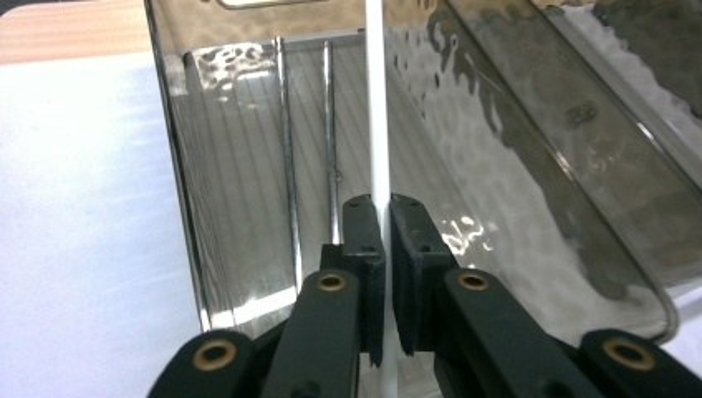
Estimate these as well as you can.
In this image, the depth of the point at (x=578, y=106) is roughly 198 mm.
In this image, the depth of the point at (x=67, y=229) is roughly 185 mm.
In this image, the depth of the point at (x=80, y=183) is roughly 198 mm.
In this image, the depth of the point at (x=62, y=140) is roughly 209 mm.
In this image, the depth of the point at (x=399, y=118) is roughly 252 mm.
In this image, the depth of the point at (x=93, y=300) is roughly 170 mm.
